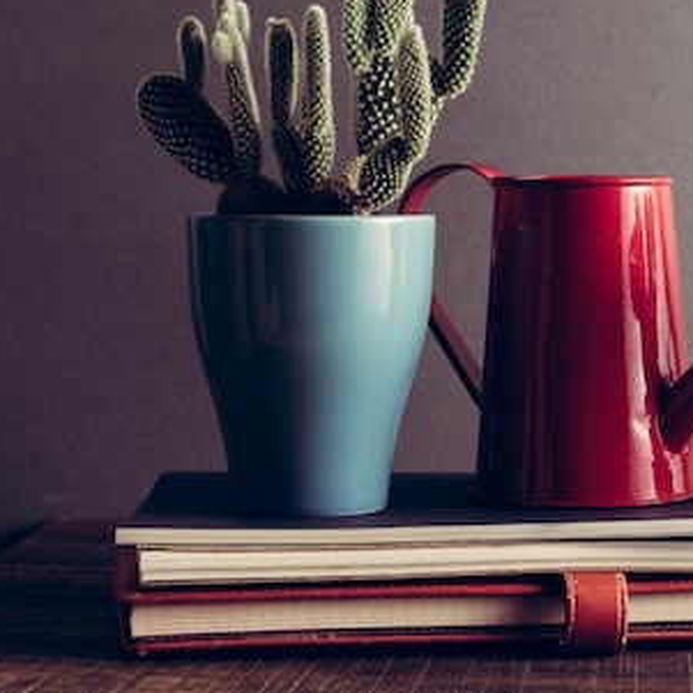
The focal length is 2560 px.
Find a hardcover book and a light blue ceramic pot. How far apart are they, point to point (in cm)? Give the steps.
Hardcover book: at (466, 613), depth: about 89.4 cm
Light blue ceramic pot: at (309, 351), depth: about 90.9 cm
Gap across the image: about 10.7 cm
Depth gap = 90.9 - 89.4 = 1.5 cm
Total distance = sqrt(gap across the image^2 + depth gap^2) = sqrt(10.7^2 + 1.5^2) = 10.8 cm
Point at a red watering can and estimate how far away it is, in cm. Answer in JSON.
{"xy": [608, 334], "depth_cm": 94.5}
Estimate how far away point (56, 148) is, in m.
1.184
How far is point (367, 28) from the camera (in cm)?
93.9
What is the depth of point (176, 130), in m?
0.940
